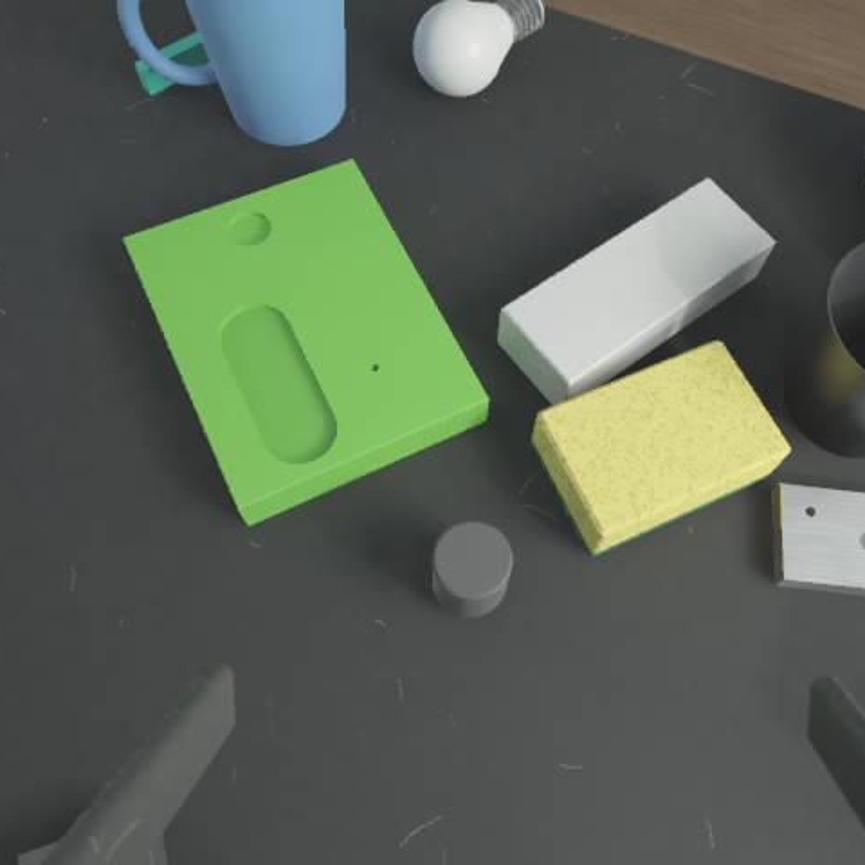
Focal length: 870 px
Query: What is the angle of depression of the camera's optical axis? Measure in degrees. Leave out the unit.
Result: 66
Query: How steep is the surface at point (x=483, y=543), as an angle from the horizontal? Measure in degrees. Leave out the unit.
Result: 0
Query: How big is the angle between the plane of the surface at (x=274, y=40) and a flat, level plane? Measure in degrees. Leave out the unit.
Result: 86
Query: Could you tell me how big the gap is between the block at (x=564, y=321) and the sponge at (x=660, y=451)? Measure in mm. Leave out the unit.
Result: 7
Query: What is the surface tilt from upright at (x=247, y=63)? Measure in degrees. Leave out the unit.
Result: 5
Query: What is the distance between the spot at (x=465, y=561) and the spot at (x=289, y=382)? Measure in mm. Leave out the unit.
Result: 126
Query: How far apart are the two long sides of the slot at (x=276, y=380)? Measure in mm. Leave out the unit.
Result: 34
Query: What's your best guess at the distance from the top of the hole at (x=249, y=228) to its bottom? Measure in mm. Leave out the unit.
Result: 4
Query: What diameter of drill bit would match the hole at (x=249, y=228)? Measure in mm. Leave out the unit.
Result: 22
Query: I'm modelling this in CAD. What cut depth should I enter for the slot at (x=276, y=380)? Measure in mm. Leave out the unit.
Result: 4
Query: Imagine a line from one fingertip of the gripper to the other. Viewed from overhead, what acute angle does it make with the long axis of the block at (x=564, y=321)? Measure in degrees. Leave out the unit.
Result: 40
